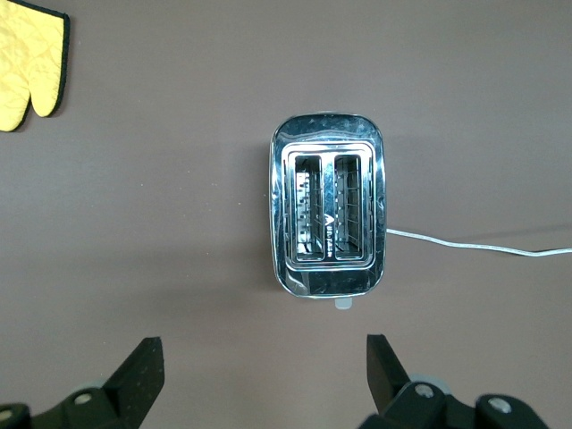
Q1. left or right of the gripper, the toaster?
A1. Right.

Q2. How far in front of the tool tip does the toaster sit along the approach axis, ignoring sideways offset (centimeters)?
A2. 30.6 centimeters.

